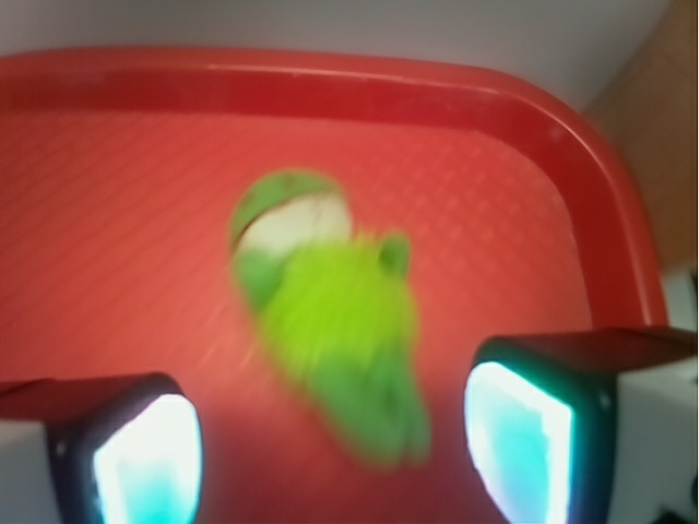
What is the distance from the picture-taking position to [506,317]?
127 mm

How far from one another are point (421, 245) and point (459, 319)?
0.030 m

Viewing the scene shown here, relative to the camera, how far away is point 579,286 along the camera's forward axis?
0.133 meters

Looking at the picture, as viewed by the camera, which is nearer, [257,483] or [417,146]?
[257,483]

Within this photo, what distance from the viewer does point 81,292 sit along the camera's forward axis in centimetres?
12.0

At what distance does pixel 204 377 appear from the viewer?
0.115 meters

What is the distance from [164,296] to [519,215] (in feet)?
0.450

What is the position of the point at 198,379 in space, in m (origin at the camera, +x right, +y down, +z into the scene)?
(-0.043, 0.036, 0.114)

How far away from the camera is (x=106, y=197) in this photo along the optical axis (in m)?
0.131

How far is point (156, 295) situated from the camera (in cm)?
12.2

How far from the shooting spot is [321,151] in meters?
0.144

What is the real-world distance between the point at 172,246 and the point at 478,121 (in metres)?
0.132

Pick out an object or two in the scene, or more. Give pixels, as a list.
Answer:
- green animal (328, 329)
- red tray (612, 187)

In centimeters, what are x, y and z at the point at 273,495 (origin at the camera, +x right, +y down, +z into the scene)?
(-1.8, 6.9, 10.6)

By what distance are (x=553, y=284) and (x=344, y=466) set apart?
0.100 metres

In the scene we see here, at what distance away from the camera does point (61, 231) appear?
0.412ft
